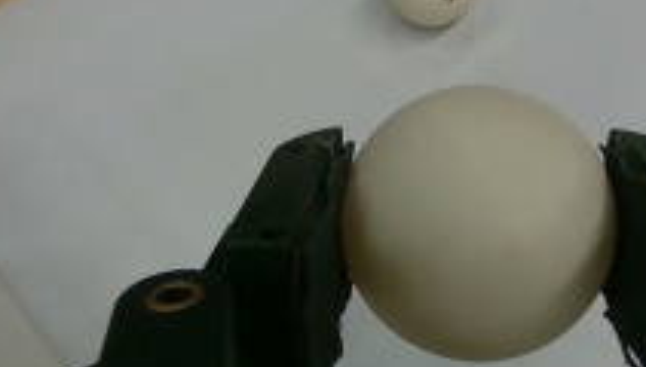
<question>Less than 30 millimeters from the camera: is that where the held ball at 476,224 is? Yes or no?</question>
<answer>no</answer>
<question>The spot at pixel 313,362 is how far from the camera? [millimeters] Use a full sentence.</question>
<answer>In camera coordinates, the spot at pixel 313,362 has a depth of 80 millimeters.</answer>
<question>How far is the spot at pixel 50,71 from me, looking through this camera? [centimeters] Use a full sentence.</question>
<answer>The distance between the lens and the spot at pixel 50,71 is 31.7 centimeters.</answer>
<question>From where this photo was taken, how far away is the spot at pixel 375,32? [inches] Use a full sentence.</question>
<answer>The spot at pixel 375,32 is at a depth of 11.7 inches.</answer>
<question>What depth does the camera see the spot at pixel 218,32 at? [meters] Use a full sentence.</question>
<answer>The spot at pixel 218,32 sits 0.312 meters from the camera.</answer>
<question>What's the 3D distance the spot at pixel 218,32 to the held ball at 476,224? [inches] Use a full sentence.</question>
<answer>A straight line from the spot at pixel 218,32 to the held ball at 476,224 would be 9.9 inches long.</answer>
